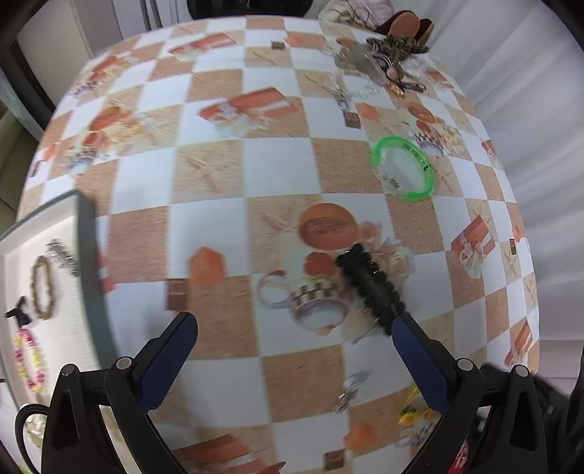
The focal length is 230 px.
Input: distance camera the spot at (151, 306)
(Unit: centimetres)
Output: 15.6
Input: Which would the camera see as farther away: the spot at (169, 151) or the spot at (407, 145)?
Output: spot at (407, 145)
Input: I'd like the distance from the camera to the spot at (144, 363). (Unit: centimetres)
Output: 6.2
Input: Judge whether the spot at (309, 110) lies more than 50 cm away from the camera.
Output: No.
